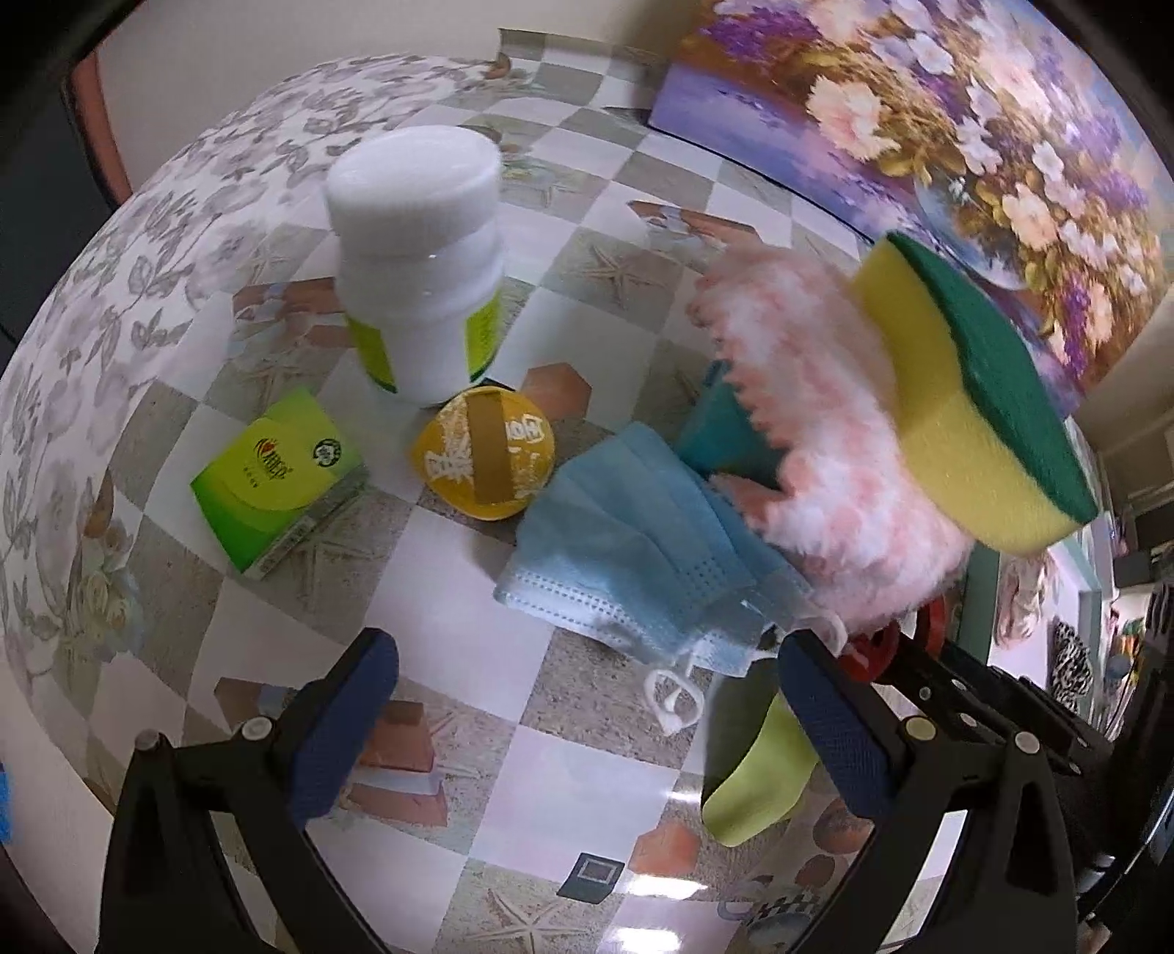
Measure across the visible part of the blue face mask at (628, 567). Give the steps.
True size ≈ 8.9 cm
Endpoints: (547, 487), (739, 676)
Size in pixels = sqrt((739 - 547)^2 + (676 - 487)^2) = 269 px
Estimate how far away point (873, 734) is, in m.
0.063
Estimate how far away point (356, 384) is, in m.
0.175
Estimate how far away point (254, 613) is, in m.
0.139
